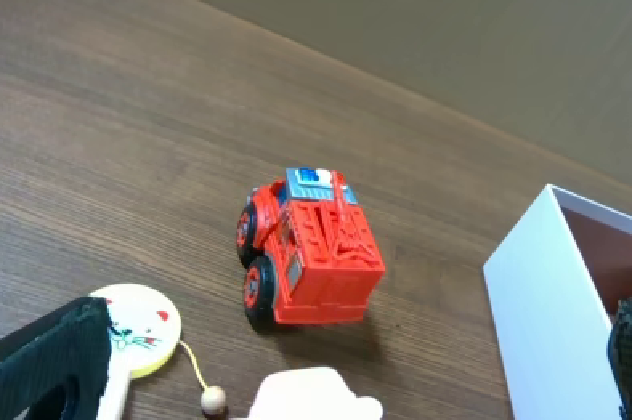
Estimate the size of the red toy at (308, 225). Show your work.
Real size ~ 8.3 cm
Edges: (306, 169), (314, 323)
Size in the image = sqrt((314 - 306)**2 + (323 - 169)**2) = 154 px
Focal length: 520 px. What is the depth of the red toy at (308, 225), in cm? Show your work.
Depth = focal length * real size / size in the image = 520 * 8.3 / 154 = 28.0 cm
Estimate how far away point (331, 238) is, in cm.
26.6
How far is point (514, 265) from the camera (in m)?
0.365
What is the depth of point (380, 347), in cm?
31.1
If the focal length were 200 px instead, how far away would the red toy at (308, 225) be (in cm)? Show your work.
Depth = focal length * real size / size in the image = 200 * 8.3 / 154 = 10.8 cm
